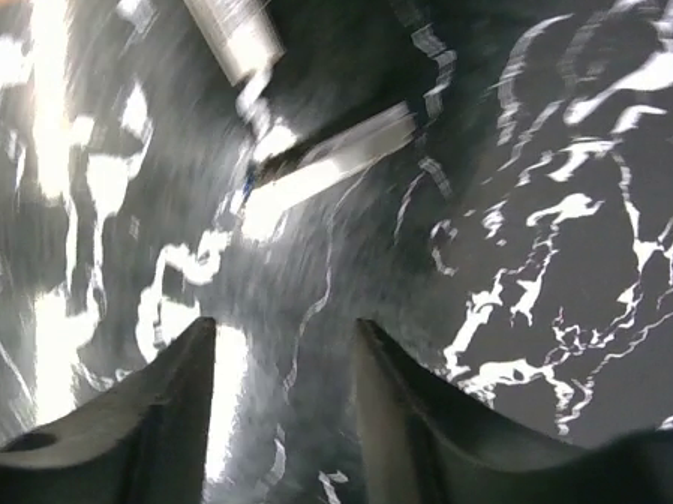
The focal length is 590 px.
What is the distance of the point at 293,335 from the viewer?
0.24 meters

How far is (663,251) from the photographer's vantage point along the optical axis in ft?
0.71

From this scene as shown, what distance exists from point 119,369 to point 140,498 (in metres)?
0.19

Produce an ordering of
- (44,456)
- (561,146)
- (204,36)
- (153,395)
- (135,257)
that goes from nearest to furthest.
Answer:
(44,456), (153,395), (204,36), (561,146), (135,257)

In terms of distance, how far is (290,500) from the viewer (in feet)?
0.98

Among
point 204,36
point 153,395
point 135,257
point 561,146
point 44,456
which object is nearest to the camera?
point 44,456

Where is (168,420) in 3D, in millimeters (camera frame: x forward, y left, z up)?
(86, 25, -25)

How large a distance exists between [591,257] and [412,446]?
0.17 meters

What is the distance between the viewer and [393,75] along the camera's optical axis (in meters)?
0.18

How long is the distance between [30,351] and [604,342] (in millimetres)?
236

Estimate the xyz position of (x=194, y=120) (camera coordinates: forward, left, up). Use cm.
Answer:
(18.6, 4.6, 4.2)

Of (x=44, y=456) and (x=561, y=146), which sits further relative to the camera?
(x=561, y=146)

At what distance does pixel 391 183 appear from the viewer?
200 millimetres

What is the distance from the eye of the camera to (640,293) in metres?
0.23

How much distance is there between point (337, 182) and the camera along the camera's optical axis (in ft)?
0.65

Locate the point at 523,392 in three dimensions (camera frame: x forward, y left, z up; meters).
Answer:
(0.255, -0.079, -0.060)

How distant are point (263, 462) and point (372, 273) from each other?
0.399ft

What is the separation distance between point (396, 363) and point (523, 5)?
116 mm

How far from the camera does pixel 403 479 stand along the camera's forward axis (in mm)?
80

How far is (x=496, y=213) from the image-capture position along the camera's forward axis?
0.21m

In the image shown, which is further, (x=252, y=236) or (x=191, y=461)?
(x=252, y=236)

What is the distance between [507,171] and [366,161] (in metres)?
0.05

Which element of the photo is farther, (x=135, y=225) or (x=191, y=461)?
(x=135, y=225)
